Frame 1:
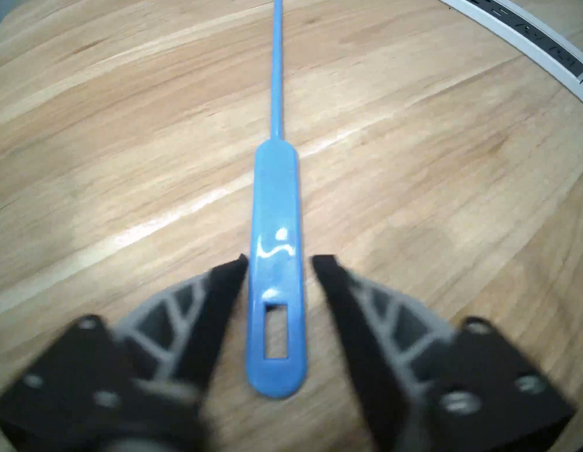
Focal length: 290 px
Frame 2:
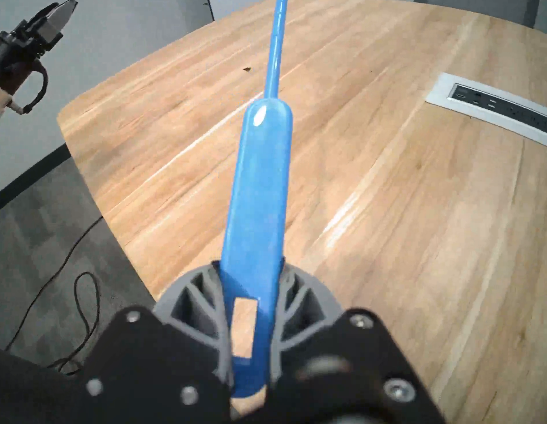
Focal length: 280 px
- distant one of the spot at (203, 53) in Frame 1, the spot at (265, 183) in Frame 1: The spot at (203, 53) in Frame 1
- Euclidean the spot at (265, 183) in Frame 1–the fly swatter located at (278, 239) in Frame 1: 1.2in
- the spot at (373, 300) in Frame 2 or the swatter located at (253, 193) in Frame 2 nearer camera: The swatter located at (253, 193) in Frame 2
